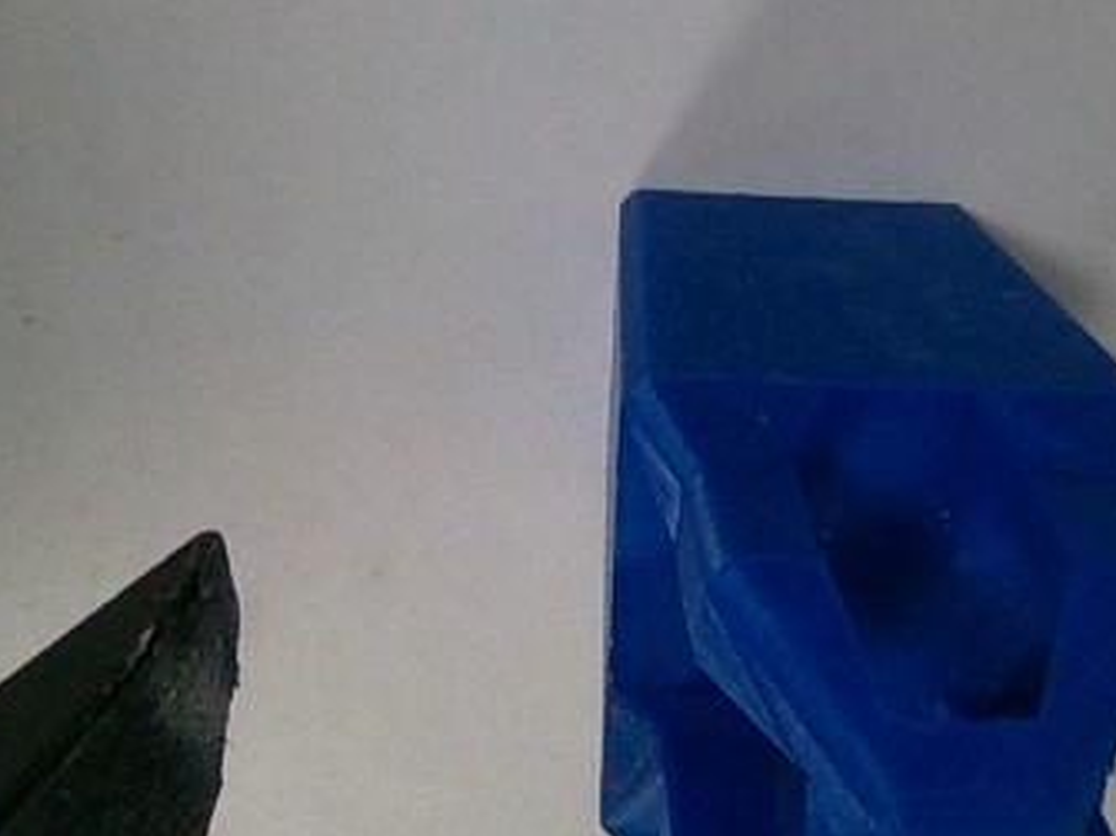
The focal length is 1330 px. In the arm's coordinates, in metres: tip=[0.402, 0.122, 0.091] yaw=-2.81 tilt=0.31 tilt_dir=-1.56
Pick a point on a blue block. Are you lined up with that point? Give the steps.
Blue block: pixel (861, 714)
Going straight down, the gripper lands at: (761, 569)
Error right in the picture ≈ 0.004 m
Error up in the picture ≈ -0.004 m
Picture right, in the arm's axes = (cos(yaw), sin(yaw)) = (cos(-2.81), sin(-2.81)) = (-0.946, -0.326)
Picture up, in the arm's axes = (-sin(yaw), cos(yaw)) = (0.326, -0.946)
Move = error right · picture right + error up · picture up = 0.004 · (-0.946, -0.326) + (-0.004) · (0.326, -0.946) = (-0.005, 0.002) m
Target = tip + move = (0.402, 0.122) + (-0.005, 0.002) = (0.397, 0.124) m
Length of the move = √((-0.005)² + 0.002²) = 0.005 m
Lined up (within 0.02 m)? 0.005 < 0.02, so yes
